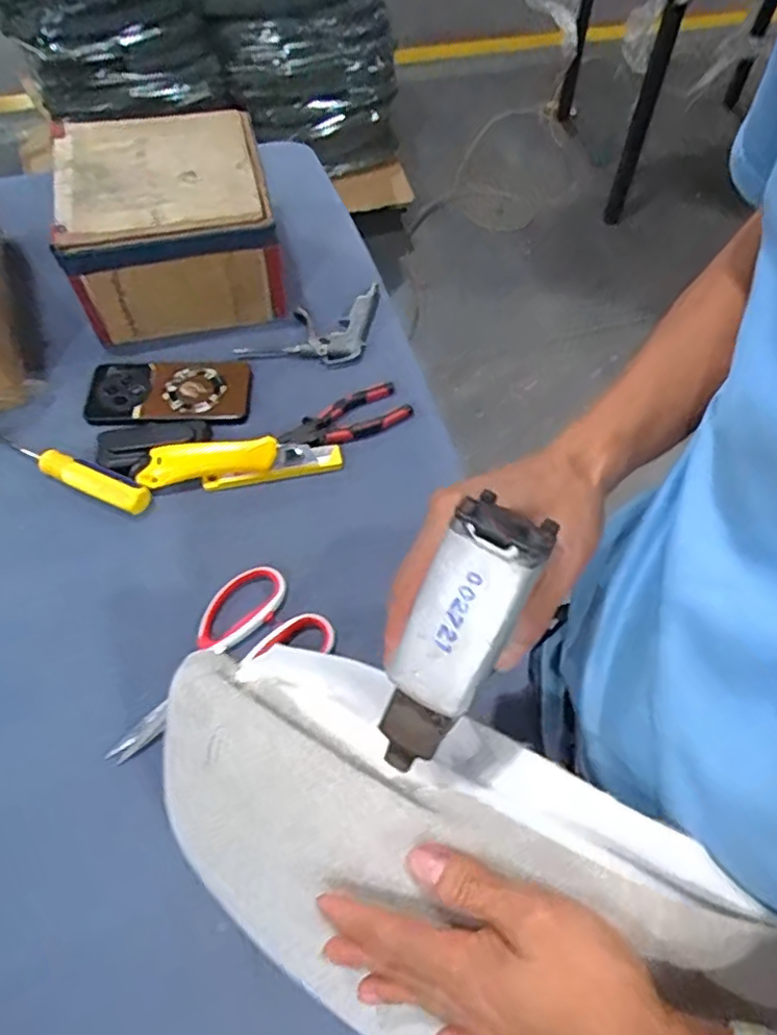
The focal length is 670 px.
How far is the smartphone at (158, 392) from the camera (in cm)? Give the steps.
Opposite edges: (87, 393), (251, 392)
True span across the line of sight ≈ 17.1 cm
Span in pixels = sqrt((251 - 87)^2 + (393 - 392)^2) = 164 px
Distance = focal length * true span / span in pixels = 670 * 17.1 / 164 = 69.9 cm
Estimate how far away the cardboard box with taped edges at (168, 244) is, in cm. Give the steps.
Opposite edges: (168, 115), (168, 339)
True span across the line of sight ≈ 24.6 cm
Span in pixels = 339 - 115 = 224 px
Distance = focal length * true span / span in pixels = 670 * 24.6 / 224 = 73.6 cm
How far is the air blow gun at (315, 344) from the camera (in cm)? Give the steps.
Opposite edges: (233, 351), (378, 305)
True span across the line of sight ≈ 16.9 cm
Span in pixels = sqrt((378 - 233)^2 + (351 - 305)^2) = 152 px
Distance = focal length * true span / span in pixels = 670 * 16.9 / 152 = 74.5 cm
